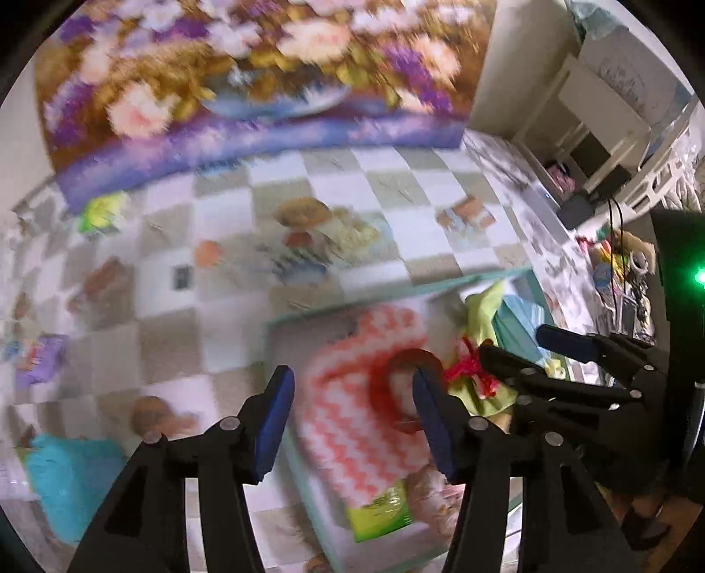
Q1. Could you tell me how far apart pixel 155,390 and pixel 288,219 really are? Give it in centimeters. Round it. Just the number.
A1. 21

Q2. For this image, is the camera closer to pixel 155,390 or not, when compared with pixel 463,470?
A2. no

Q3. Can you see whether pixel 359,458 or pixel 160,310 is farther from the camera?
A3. pixel 160,310

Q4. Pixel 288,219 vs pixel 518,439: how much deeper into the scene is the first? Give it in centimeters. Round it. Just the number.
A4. 19

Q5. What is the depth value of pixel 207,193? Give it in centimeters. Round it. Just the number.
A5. 25

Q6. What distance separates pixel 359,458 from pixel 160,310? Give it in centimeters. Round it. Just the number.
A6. 21

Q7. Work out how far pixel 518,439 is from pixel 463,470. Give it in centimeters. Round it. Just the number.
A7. 2

